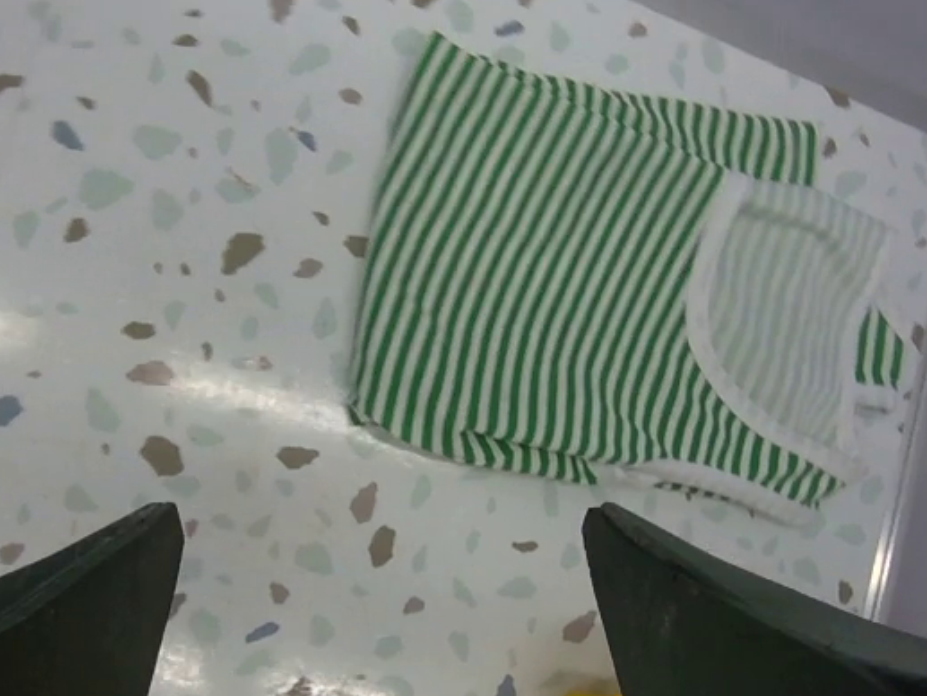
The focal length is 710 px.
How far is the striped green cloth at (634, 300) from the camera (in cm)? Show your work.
Actual size ≈ 21.2 cm
Opposite edges: (590, 482), (682, 103)
Apparent size = √((682 − 590)² + (482 − 103)²) = 390 px
Depth = focal length × actual size ÷ apparent size = 710 × 21.2 ÷ 390 = 38.6 cm
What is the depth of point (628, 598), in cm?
12.4
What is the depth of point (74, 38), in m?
0.32
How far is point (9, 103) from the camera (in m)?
0.31
